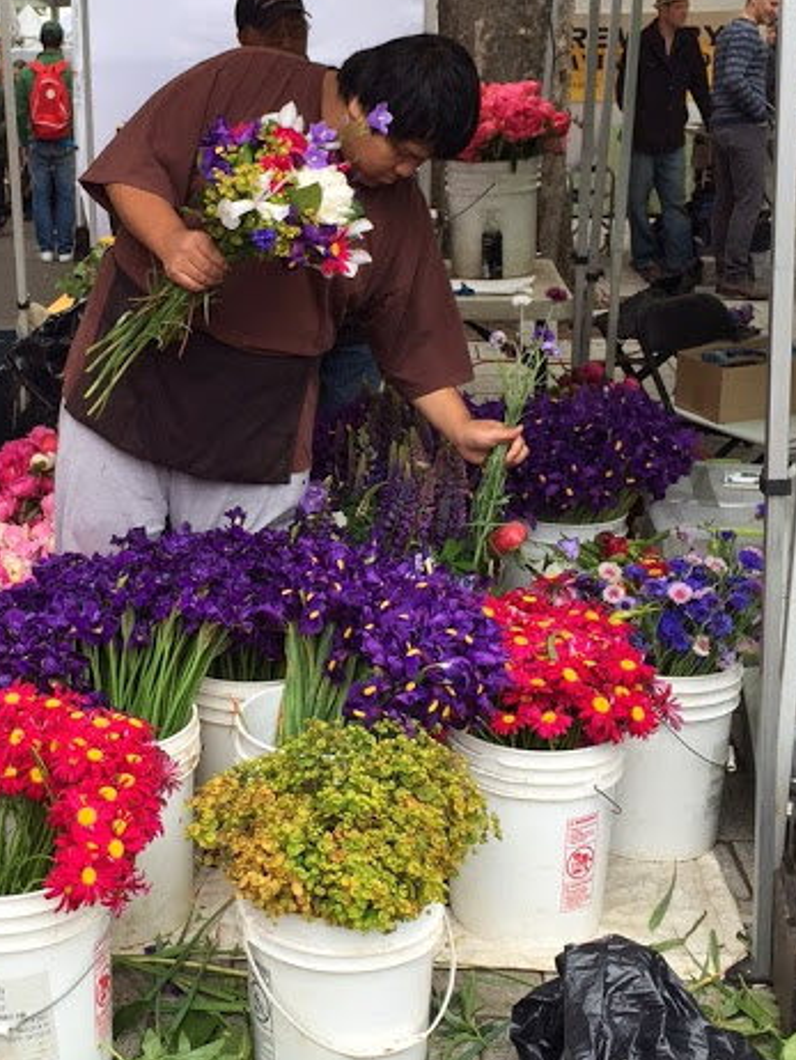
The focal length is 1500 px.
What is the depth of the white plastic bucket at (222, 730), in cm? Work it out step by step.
Opposite edges: (238, 681), (196, 783)
Real size: about 23.2 cm
Size in the image = sqrt((238 - 196)^2 + (783 - 681)^2) = 110 px
Distance from the camera = focal length * real size / size in the image = 1500 * 23.2 / 110 = 316.4 cm
